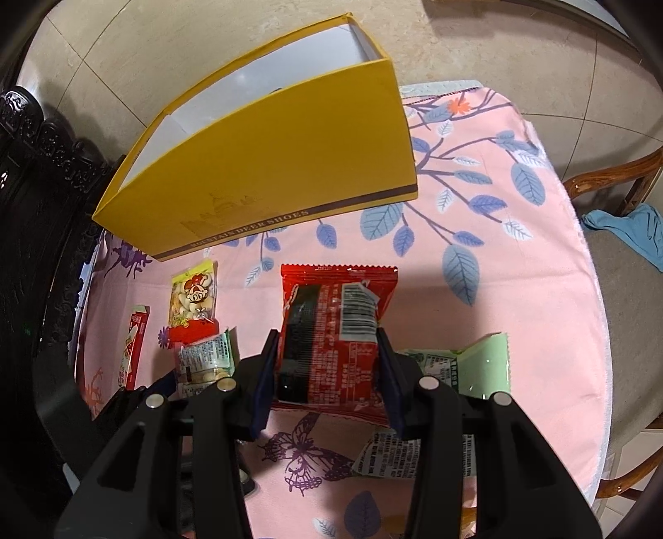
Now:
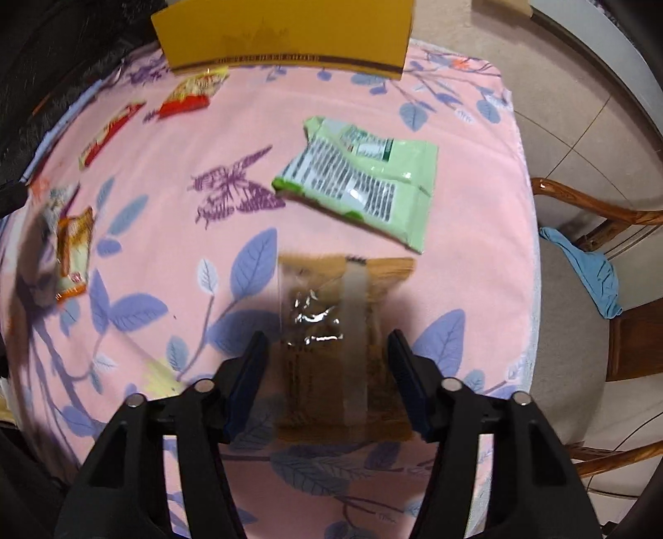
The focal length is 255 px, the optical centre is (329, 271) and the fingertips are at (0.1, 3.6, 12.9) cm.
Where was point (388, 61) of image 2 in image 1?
[398, 184]
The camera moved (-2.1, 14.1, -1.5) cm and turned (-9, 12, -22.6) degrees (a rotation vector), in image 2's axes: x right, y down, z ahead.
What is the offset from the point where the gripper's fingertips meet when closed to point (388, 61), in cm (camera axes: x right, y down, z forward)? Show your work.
Match in image 1: (398, 184)
Lens distortion: too large to triangulate
Depth ≈ 19.1 cm
Right of the camera ≈ 6.2 cm
Down from the camera ≈ -21.7 cm
From the fingertips = (right, down, depth) − fingertips = (6.2, -21.7, 19.1) − (0.1, 3.6, 12.9) = (6.1, -25.3, 6.2) cm
Between the fingers? no
